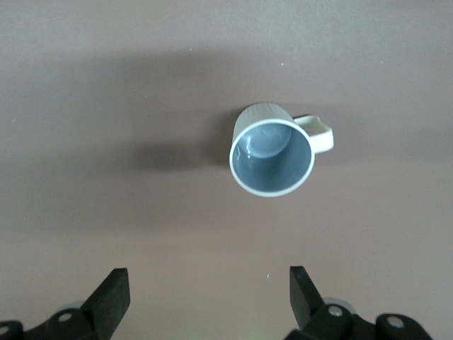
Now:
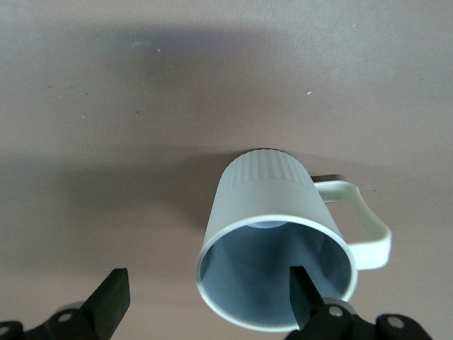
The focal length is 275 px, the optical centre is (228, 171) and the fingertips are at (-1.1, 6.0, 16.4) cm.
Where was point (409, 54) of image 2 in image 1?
[337, 33]
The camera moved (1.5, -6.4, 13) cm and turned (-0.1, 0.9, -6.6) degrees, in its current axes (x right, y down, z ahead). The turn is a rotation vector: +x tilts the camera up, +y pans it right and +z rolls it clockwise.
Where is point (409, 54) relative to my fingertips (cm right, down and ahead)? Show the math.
In image 1: (337, 33)
Lens distortion: small
Without the rotation = (337, 33) rotated by (0.1, -0.9, 6.6) degrees = (347, 46)
Disparity in x = 347 - 409 = -62 px
Pixels from centre = 347 - 228 = 119 px
Depth = (focal length · move right - pixels from centre · move ahead) / disparity = (275 · 1.5 - 119 · 13) / (-62) = (412.5 - 1547) / (-62) = -1134.5 / (-62) = 18.3 cm
Right of the camera ≈ 12.2 cm
Down from the camera ≈ -7.9 cm
From the fingertips = (right, down, depth) - fingertips = (12.2, -7.9, 18.3) - (-1.1, 6.0, 16.4) = (13.3, -13.9, 1.9) cm
Would closing now pinch that exact spot? no
